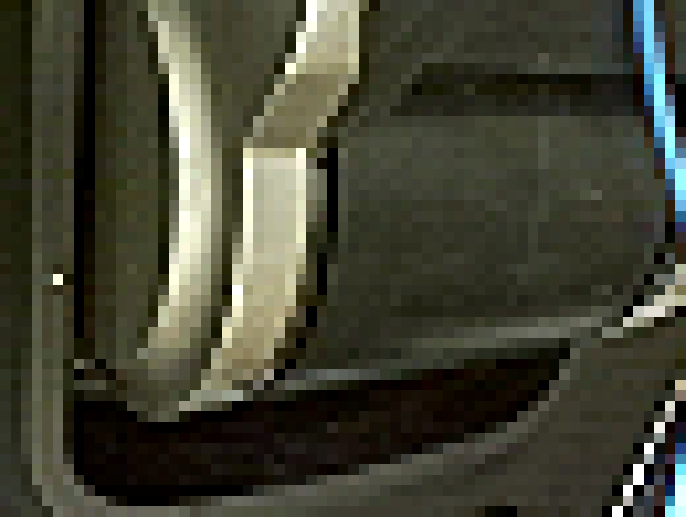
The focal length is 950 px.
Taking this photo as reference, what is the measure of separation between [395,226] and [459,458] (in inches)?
6.09

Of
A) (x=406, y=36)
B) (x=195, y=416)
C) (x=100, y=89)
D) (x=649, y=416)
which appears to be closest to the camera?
(x=406, y=36)

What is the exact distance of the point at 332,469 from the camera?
0.314 m

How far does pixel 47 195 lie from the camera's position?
9.05 inches

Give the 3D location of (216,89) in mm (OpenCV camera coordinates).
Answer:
(-26, -35, 198)

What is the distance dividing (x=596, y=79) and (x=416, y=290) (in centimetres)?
7.8

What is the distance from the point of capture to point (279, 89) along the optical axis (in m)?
0.185

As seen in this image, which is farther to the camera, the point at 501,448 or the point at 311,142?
the point at 501,448

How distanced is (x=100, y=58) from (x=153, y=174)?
1.40 inches

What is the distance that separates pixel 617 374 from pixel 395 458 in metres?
0.146

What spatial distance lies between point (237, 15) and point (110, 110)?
0.154 feet

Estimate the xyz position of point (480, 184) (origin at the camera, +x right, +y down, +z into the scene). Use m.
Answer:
(0.033, -0.017, 0.225)

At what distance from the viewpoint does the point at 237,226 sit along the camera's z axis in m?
0.196

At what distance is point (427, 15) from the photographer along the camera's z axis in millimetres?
173

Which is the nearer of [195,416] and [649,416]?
[195,416]

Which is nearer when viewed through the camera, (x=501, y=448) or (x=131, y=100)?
(x=131, y=100)

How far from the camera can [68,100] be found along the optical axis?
224 mm

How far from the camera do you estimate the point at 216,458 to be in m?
0.306

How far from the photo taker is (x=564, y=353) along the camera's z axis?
36.7cm

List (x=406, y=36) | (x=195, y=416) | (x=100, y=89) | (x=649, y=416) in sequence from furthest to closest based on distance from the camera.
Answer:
(x=649, y=416) > (x=195, y=416) > (x=100, y=89) > (x=406, y=36)

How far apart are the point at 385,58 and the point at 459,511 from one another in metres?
0.255

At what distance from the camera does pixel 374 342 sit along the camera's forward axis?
0.232m

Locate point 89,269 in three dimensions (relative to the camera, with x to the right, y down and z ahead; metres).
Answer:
(-0.064, 0.003, 0.241)
